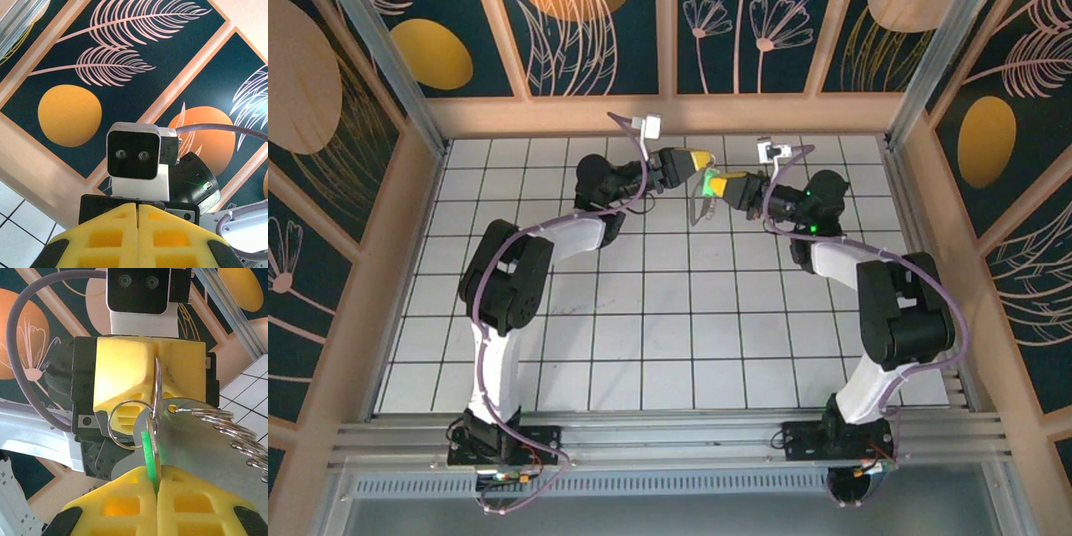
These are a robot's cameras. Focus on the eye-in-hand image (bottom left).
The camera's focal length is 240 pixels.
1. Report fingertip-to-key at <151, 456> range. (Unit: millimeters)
18
